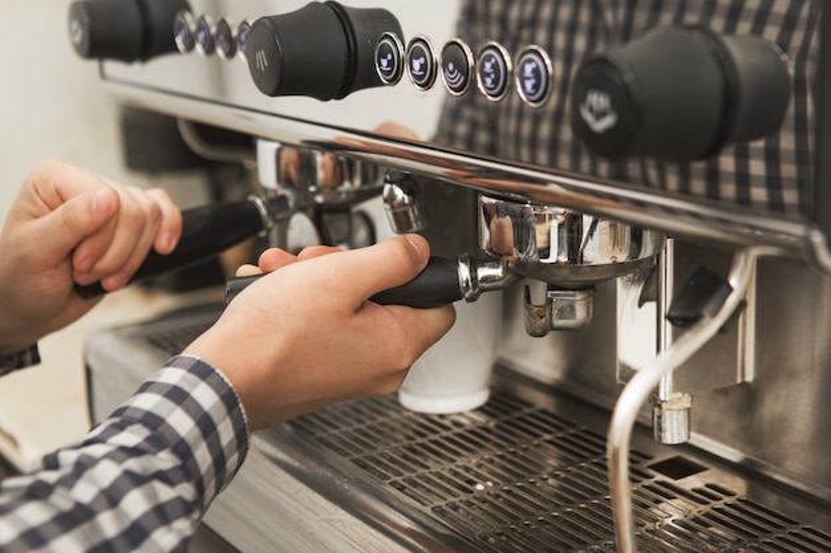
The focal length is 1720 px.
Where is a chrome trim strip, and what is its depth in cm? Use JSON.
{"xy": [509, 181], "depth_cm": 75.4}
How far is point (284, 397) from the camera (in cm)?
77.8
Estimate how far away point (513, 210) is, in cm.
79.0
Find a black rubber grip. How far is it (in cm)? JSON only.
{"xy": [404, 295], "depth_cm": 79.6}
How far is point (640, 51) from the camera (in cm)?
64.2
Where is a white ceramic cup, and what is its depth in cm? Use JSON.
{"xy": [457, 362], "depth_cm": 99.7}
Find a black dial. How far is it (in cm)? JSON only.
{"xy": [680, 96], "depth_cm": 63.5}
